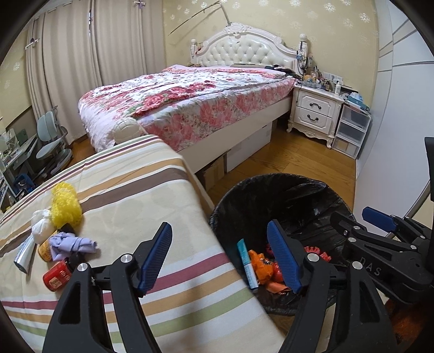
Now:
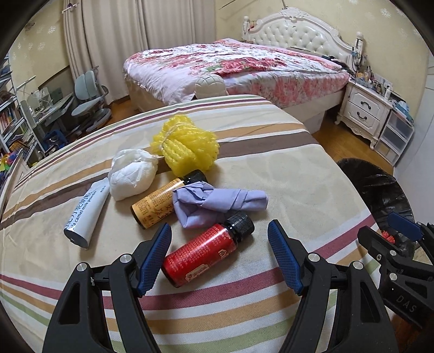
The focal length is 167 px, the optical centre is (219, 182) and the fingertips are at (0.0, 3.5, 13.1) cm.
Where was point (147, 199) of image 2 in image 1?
[43, 243]
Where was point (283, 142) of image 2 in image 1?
[138, 187]
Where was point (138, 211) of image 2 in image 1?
[40, 251]
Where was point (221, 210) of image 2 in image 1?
[67, 251]
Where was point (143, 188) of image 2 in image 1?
[46, 236]
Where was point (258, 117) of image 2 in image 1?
[133, 163]
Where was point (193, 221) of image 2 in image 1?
[58, 257]
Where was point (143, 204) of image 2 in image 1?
[41, 246]
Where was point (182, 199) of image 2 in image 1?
[51, 244]
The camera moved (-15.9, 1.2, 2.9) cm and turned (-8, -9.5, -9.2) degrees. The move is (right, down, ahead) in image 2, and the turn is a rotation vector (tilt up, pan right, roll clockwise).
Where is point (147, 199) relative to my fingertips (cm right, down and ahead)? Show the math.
In image 1: (43, 243)
Lens distortion: too large to triangulate
Depth by eye ≈ 12.6 cm
Right of the camera ≈ -5.8 cm
Down from the camera ≈ 1.4 cm
Offset = (right, down, depth) - fingertips = (-5.8, 1.4, 12.6) - (0.0, 3.5, 13.1) = (-5.8, -2.1, -0.5) cm
Would the fingertips close on that exact spot? no
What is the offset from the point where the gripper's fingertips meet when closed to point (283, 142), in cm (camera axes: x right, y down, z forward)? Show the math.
In image 1: (138, 187)
Lens distortion: too large to triangulate
Depth by eye ≈ 20.4 cm
Right of the camera ≈ 8.5 cm
Down from the camera ≈ -5.3 cm
Offset = (right, down, depth) - fingertips = (8.5, -5.3, 20.4) - (0.0, 3.5, 13.1) = (8.5, -8.8, 7.3) cm
Would the fingertips close on that exact spot? no
